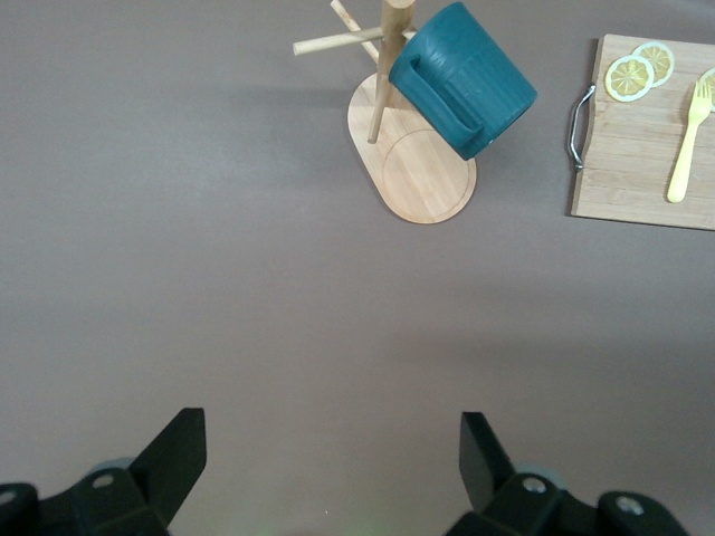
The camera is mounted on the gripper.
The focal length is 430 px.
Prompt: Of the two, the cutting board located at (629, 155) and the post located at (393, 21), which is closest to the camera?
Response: The post

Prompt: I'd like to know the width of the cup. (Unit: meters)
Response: 0.083 meters

